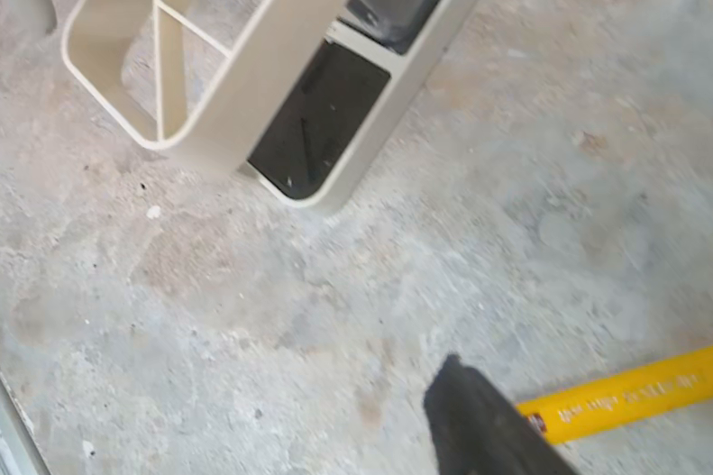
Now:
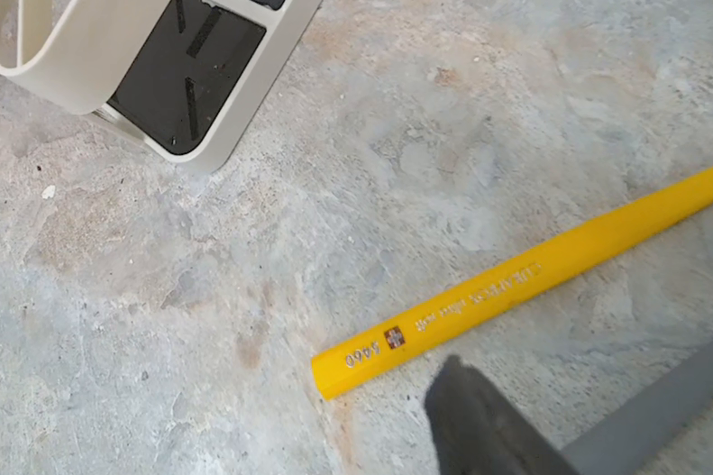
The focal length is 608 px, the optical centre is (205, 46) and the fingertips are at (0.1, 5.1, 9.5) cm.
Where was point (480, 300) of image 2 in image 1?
[635, 399]
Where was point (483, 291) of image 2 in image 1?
[639, 390]
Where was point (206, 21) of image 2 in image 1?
[322, 56]
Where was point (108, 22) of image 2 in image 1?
[247, 94]
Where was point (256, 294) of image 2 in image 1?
[376, 349]
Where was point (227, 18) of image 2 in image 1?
[346, 56]
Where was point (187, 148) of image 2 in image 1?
[304, 192]
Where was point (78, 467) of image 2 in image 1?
out of view
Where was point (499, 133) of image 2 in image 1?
[656, 214]
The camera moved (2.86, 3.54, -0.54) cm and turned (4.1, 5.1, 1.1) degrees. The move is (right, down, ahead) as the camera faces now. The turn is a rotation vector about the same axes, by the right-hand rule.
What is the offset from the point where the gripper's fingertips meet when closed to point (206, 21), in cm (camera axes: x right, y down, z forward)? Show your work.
Same point in image 1: (322, 56)
Lens distortion: small
Without the rotation = (322, 56) rotated by (-4.1, -5.1, -1.1) degrees = (268, 98)
Shift in y = 98 - 21 = 77 px
Pixels from centre = 98 - 46 = 52 px
Depth = (focal length * move down - pixels from centre * move ahead) / shift = (608 * 3.54 - 52 * (-0.54)) / 77 = (2152.32 - (-28.08)) / 77 = 2180.4 / 77 = 28.3 cm
Right of the camera = (x - centre x) * depth / focal length = (206 - 205) * 28.3 / 608 = 0.0 cm
Down from the camera = (y - centre y) * depth / focal length = (21 - 46) * 28.3 / 608 = -1.2 cm
From the fingertips = (right, down, depth) - fingertips = (0.0, -1.2, 28.3) - (0.1, 5.1, 9.5) = (-0.1, -6.3, 18.8) cm
Between the fingers? no
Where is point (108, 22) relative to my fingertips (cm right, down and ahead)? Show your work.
Same point in image 1: (247, 94)
Lens distortion: small
Without the rotation = (247, 94) rotated by (-4.1, -5.1, -1.1) degrees = (194, 138)
Shift in y = 138 - 22 = 116 px
Pixels from centre = 138 - 46 = 92 px
Depth = (focal length * move down - pixels from centre * move ahead) / shift = (608 * 3.54 - 92 * (-0.54)) / 116 = (2152.32 - (-49.68)) / 116 = 2202 / 116 = 19.0 cm
Right of the camera = (x - centre x) * depth / focal length = (108 - 205) * 19.0 / 608 = -3.0 cm
Down from the camera = (y - centre y) * depth / focal length = (22 - 46) * 19.0 / 608 = -0.8 cm
From the fingertips = (right, down, depth) - fingertips = (-3.0, -0.8, 19.0) - (0.1, 5.1, 9.5) = (-3.1, -5.9, 9.5) cm
Between the fingers? no
